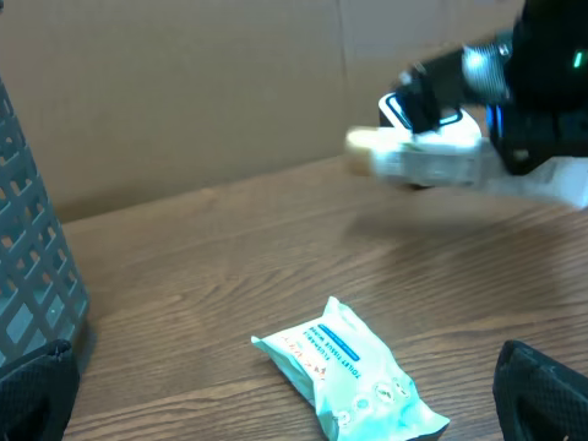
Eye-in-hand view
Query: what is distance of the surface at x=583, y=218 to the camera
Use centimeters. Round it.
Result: Approx. 38 cm.
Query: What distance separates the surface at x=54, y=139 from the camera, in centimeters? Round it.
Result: Approx. 57 cm.
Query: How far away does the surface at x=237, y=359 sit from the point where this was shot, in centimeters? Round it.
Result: Approx. 31 cm.
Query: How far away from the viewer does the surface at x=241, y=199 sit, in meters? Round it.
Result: Approx. 0.56 m.
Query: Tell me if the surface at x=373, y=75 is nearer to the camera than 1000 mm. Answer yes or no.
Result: Yes.
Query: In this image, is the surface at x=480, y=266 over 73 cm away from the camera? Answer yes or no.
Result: No.
